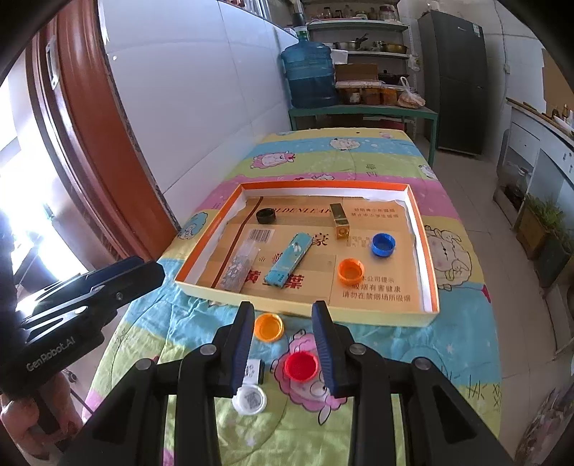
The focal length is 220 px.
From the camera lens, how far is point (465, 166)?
1.343 m

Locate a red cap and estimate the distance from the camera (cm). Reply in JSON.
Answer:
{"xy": [301, 366], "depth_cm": 18.3}

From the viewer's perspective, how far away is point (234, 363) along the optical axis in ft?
0.244

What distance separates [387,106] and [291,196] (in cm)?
97.8

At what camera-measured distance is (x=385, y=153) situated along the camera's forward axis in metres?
0.472

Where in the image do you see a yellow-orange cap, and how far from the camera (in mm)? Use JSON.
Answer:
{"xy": [269, 326], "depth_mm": 219}

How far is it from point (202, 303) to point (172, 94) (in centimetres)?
40.0

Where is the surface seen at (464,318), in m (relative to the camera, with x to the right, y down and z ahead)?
(0.200, 0.075, 0.174)

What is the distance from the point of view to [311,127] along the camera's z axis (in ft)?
5.087

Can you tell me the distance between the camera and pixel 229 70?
474mm

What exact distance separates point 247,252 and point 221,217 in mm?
102

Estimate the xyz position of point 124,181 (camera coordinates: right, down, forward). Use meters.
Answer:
(-0.253, -0.109, 0.268)

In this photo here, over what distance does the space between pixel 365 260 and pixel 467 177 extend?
5.837ft

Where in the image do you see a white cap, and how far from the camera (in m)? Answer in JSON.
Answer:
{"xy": [249, 400], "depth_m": 0.164}

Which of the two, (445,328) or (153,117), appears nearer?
(445,328)

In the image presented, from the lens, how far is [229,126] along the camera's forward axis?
52.5 cm

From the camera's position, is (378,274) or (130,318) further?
(130,318)

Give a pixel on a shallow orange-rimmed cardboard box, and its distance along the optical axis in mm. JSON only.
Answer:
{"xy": [429, 272], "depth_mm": 201}

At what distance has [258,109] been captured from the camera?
680 mm

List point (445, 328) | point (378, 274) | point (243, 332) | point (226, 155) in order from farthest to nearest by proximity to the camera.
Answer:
point (226, 155), point (378, 274), point (445, 328), point (243, 332)

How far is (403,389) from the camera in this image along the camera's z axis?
6.2 cm
